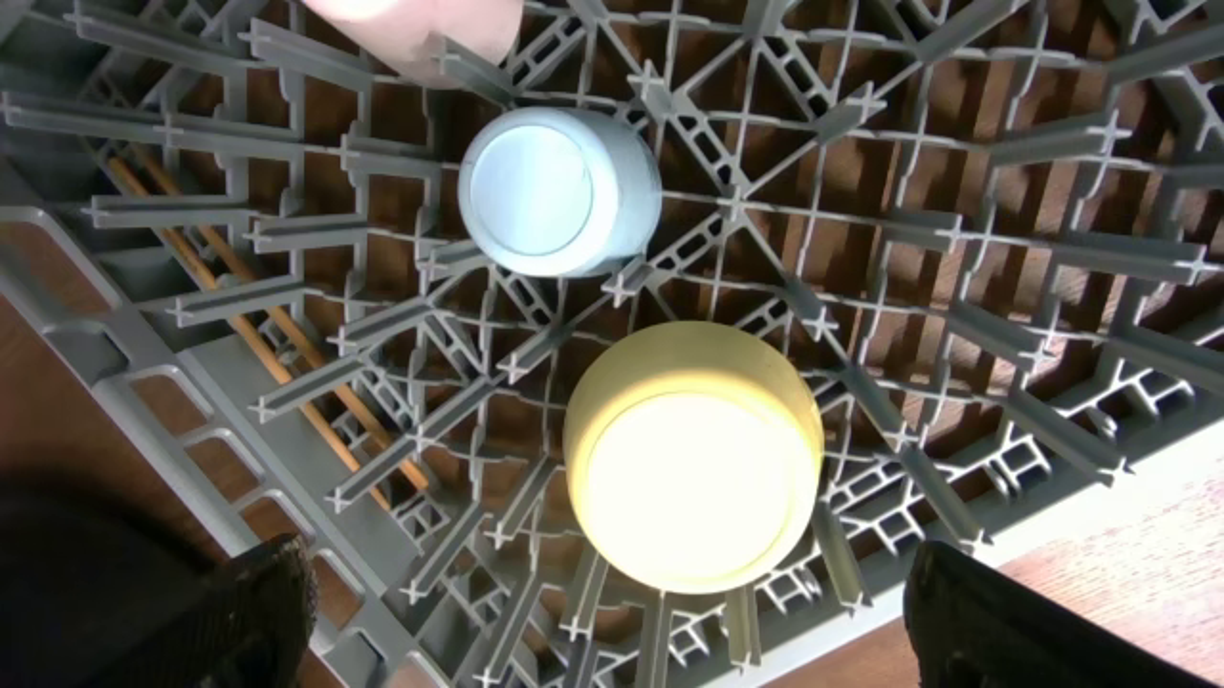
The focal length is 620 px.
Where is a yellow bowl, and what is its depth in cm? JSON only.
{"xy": [695, 436], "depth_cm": 23.9}
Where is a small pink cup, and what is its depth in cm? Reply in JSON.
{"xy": [396, 27], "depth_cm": 22.3}
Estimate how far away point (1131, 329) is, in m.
0.28
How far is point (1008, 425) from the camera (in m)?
0.30
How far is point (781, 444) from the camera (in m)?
0.23
